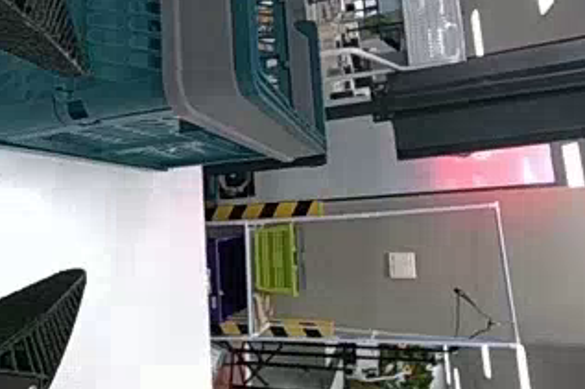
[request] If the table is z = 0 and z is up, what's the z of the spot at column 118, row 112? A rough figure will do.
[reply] 153 millimetres
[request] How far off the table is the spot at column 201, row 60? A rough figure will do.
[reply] 222 millimetres
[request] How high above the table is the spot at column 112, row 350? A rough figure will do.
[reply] 0 millimetres
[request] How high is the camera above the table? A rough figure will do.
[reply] 325 millimetres
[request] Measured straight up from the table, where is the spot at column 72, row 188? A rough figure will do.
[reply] 0 millimetres
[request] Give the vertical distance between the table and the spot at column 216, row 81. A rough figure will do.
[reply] 230 millimetres
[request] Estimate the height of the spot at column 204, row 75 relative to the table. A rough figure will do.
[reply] 223 millimetres
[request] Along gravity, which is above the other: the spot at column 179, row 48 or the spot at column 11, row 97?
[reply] the spot at column 179, row 48
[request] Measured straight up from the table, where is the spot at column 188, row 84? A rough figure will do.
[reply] 212 millimetres
